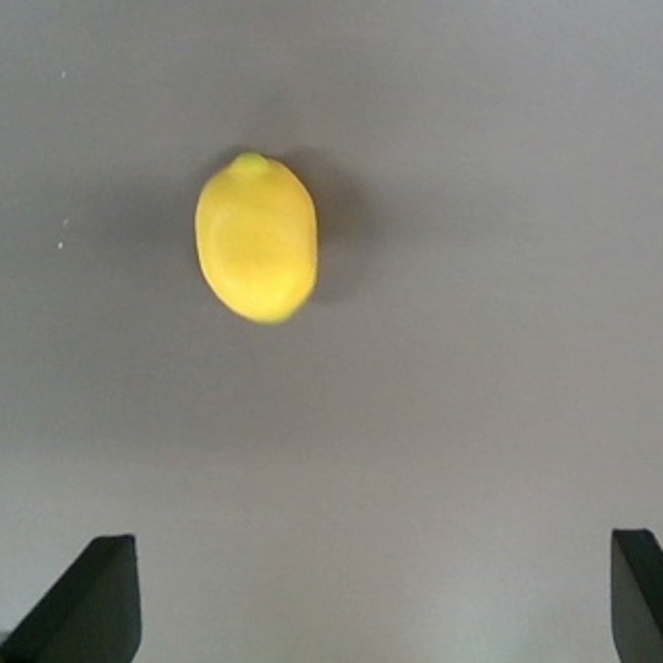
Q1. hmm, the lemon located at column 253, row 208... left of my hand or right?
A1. Left

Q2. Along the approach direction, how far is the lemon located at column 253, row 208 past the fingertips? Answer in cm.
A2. 24.3 cm

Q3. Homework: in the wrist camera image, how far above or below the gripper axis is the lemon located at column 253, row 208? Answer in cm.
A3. Up 5.5 cm

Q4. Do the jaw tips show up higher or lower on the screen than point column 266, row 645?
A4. Higher

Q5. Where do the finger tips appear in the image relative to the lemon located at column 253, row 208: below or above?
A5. Below

